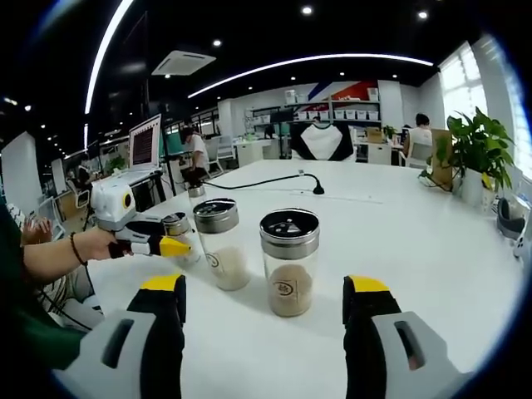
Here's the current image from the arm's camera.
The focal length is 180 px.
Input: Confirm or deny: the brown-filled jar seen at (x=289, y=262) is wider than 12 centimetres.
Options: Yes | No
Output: No
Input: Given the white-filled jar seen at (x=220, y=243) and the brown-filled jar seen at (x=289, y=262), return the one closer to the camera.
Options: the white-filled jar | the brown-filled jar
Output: the brown-filled jar
